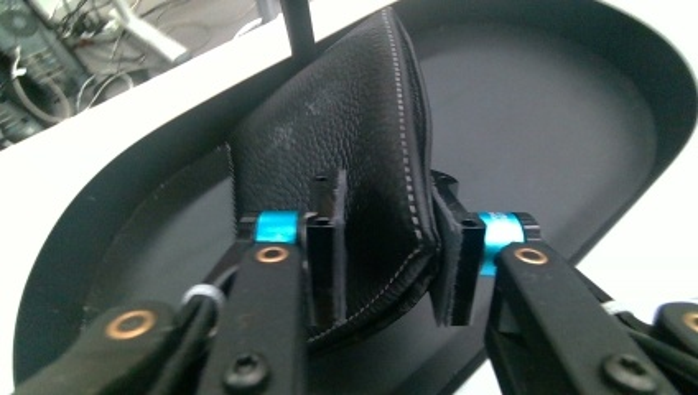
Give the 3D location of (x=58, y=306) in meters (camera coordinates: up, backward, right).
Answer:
(-0.039, -0.127, -0.104)

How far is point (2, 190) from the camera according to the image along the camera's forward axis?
187 mm

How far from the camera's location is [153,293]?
5.74 inches

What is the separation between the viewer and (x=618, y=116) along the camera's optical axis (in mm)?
178

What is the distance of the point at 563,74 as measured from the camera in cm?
19.7

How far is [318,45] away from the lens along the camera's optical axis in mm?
174

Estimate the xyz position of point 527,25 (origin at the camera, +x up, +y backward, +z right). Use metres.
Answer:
(0.104, -0.214, 0.107)

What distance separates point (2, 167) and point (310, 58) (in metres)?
0.20

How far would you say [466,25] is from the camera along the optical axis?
221 mm

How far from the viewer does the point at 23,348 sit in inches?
4.45

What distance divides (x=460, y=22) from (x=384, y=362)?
7.86 inches

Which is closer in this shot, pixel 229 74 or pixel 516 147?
pixel 516 147

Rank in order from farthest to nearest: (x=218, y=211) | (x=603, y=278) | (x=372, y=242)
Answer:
(x=218, y=211)
(x=603, y=278)
(x=372, y=242)

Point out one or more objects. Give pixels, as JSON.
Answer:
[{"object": "black leather pouch", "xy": [354, 165]}]

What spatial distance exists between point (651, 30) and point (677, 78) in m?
0.03

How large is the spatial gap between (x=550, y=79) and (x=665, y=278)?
11.5 cm

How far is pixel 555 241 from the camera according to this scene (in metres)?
0.15

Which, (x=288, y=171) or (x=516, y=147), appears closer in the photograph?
(x=288, y=171)
